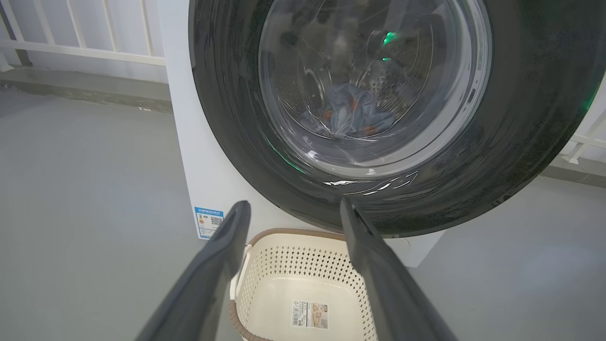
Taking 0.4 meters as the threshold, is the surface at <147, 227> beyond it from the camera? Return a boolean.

True

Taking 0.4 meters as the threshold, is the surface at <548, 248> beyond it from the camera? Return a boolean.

True

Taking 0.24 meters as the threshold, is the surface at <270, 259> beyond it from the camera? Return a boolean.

True

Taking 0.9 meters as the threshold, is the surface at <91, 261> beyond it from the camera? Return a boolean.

False

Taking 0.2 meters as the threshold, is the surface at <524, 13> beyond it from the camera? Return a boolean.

True

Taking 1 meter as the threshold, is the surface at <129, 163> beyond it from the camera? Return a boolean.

False

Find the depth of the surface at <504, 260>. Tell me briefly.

The distance between the lens and the surface at <504, 260> is 0.670 meters.

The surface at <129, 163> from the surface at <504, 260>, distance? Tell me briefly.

Taking depth into account, the surface at <129, 163> and the surface at <504, 260> are 1.237 meters apart.

